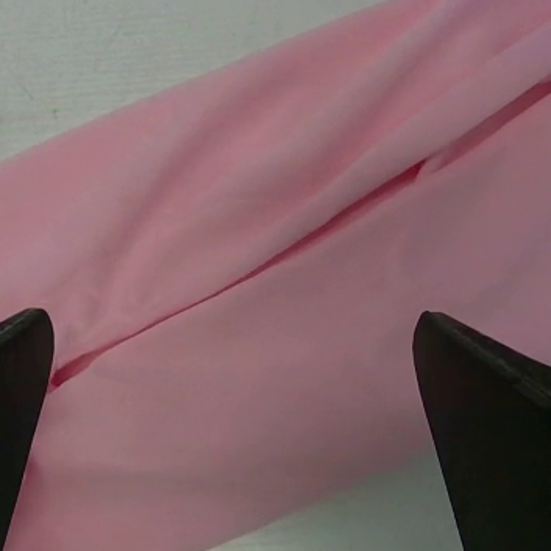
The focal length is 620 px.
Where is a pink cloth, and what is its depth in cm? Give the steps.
Pixel: (497, 147)
Endpoints: (181, 86), (363, 475)
Size in the image = √((363 - 181)² + (475 - 86)²) = 429 px
Physical size ≈ 21.5 cm
Distance = focal length · physical size / size in the image = 620 · 21.5 / 429 = 31.1 cm
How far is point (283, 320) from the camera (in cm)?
29.9
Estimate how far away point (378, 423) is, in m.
0.289
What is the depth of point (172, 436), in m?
0.295
